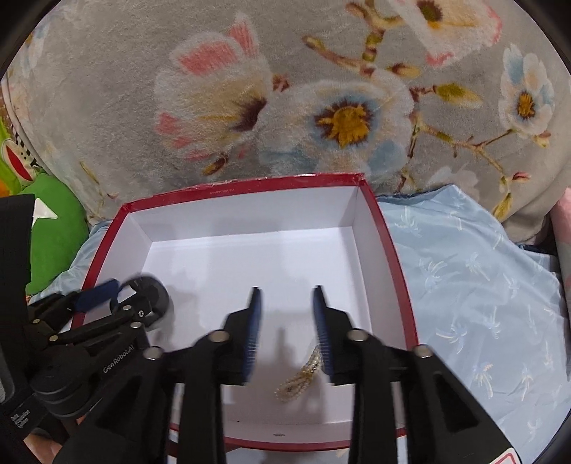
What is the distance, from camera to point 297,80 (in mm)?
203

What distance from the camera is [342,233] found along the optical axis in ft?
0.947

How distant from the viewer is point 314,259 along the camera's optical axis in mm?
272

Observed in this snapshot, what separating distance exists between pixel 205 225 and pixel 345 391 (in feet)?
0.872

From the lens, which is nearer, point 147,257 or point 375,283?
point 375,283

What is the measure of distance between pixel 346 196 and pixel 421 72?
0.186 meters

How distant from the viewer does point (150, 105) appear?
0.698ft

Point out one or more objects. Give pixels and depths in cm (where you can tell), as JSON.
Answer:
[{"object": "pale blue sheet", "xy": [475, 286]}, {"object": "red-rimmed cardboard box", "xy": [389, 250], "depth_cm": 17.2}, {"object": "grey plush blanket", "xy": [107, 89]}]

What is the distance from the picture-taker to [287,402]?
0.566 ft

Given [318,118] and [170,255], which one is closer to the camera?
[318,118]

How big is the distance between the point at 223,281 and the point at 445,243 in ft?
1.025

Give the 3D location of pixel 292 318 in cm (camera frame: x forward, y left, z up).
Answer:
(22.9, -0.5, -8.5)

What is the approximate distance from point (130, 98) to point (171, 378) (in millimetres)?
327

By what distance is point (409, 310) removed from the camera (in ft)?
0.438

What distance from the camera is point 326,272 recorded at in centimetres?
25.9

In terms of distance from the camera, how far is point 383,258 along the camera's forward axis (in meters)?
0.183

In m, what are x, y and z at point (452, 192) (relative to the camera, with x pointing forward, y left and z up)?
(0.292, -0.281, 0.080)
